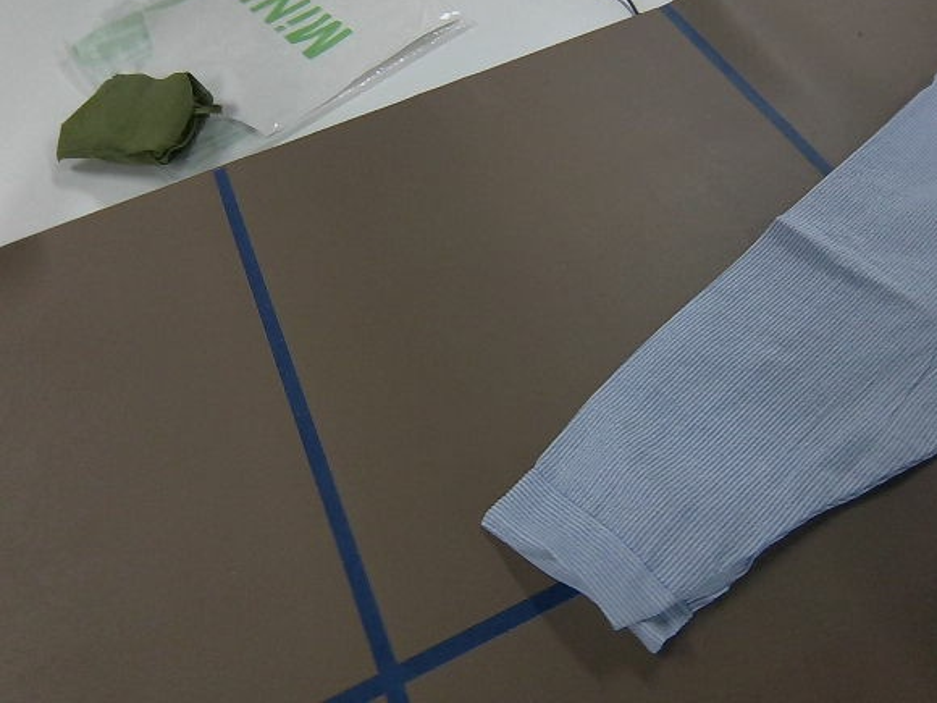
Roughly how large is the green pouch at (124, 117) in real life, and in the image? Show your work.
Real size: about 12.8 cm
Edges: (68, 117), (204, 117)
Size in pixels = 204 - 68 = 136 px
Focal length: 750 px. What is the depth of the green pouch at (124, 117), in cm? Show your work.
Distance = focal length * real size / size in pixels = 750 * 12.8 / 136 = 70.6 cm
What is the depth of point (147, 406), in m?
0.472
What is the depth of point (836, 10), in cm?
64.4
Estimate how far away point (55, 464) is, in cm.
45.3
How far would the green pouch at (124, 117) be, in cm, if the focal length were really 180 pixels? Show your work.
Distance = focal length * real size / size in pixels = 180 * 12.8 / 136 = 16.9 cm
